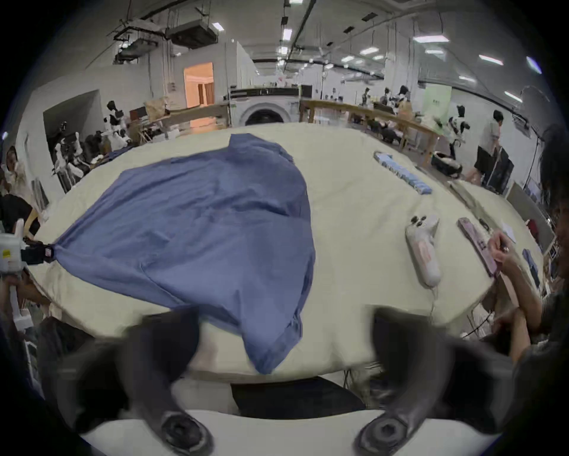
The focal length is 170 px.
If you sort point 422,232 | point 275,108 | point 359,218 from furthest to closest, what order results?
point 275,108 > point 359,218 > point 422,232

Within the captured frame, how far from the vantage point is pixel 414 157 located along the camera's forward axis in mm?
2665

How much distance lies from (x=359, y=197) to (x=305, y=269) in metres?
0.210

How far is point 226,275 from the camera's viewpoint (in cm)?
16.4

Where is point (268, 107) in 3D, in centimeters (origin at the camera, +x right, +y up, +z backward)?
(-13.7, 99.8, -116.9)

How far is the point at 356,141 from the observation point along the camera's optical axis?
2.150 feet

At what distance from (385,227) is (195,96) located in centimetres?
731.1

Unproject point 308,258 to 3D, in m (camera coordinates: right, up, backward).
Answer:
(0.026, -0.032, -0.176)

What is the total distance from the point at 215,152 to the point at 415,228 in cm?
50.9

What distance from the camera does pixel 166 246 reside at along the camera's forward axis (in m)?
0.196

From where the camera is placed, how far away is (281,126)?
82.0 cm

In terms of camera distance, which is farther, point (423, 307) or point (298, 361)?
point (423, 307)

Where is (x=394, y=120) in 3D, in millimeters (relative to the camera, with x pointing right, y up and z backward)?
(1058, 1031, -1175)

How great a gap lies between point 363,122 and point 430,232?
620.7 cm

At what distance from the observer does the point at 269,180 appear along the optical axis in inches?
12.06

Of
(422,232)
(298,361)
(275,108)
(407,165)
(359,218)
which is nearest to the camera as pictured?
(298,361)

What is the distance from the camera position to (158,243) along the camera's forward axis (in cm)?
20.2

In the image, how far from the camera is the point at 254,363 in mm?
115

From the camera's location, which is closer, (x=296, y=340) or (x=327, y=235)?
(x=296, y=340)

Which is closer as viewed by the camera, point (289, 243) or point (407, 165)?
point (289, 243)

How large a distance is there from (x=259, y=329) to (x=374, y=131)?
17.805 ft

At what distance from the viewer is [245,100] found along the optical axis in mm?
1102

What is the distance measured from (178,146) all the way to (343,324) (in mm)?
876
